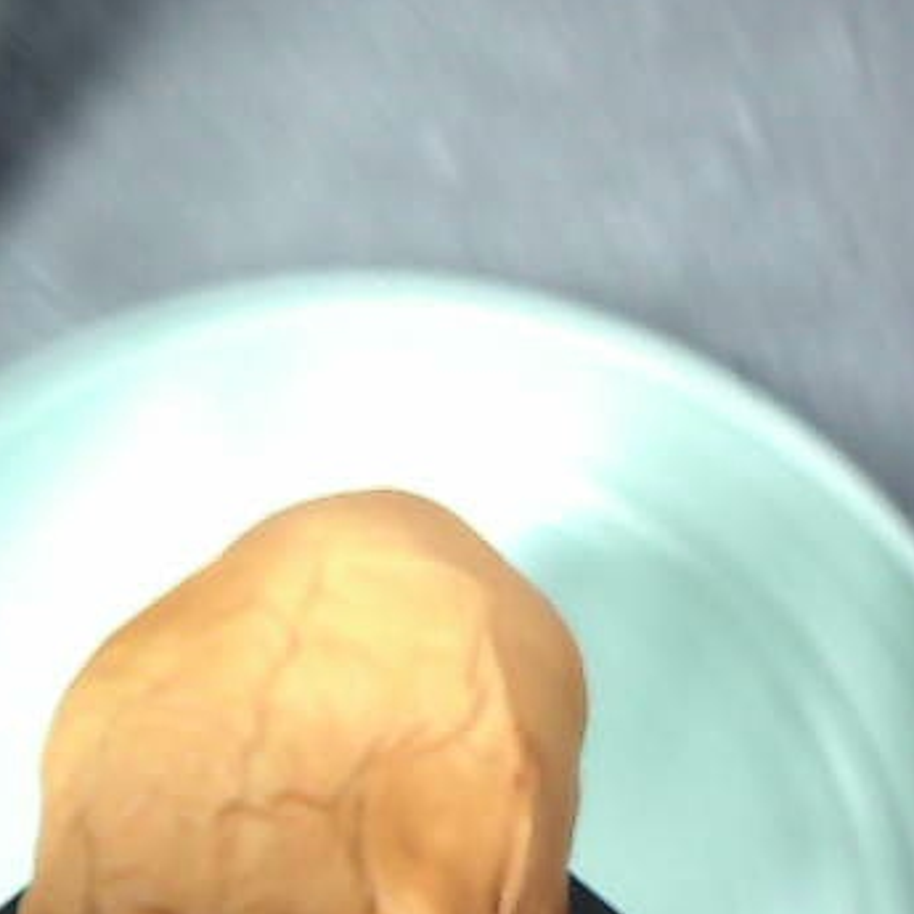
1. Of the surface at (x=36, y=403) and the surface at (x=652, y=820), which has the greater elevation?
The surface at (x=36, y=403).
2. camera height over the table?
18.7 centimeters.
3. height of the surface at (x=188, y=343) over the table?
2.0 centimeters.
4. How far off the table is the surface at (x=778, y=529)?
1.5 centimeters.
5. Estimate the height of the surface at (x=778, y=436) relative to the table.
2.4 centimeters.
